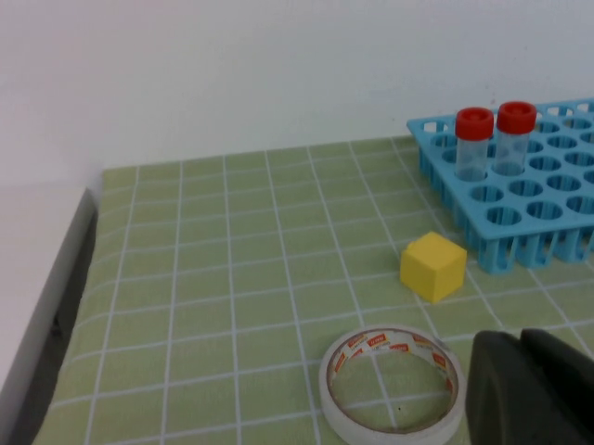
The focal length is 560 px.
Question: If you swept your gaze across the photo from one side edge to the other, which edge, left or right, should you start from to reach the red cap at <473, 120> as early as possible?
Answer: right

Question: Sliding a ruler held flat across the picture from its top edge downward, which of the red cap at <473, 120> or the yellow cube at <433, 261> does the ruler reach first?
Answer: the red cap

Question: With a barrier placed midway between the red cap at <473, 120> and the tape roll at <382, 337>, which side of it in the image, right or left, would the arm reach to grab the tape roll at <382, 337>?
Answer: left

